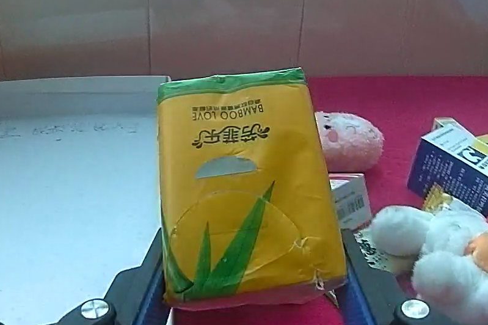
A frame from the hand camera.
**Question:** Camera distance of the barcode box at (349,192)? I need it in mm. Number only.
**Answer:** 236

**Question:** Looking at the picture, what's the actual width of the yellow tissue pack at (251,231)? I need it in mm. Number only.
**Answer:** 49

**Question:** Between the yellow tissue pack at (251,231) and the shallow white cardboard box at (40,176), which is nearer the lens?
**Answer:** yellow tissue pack

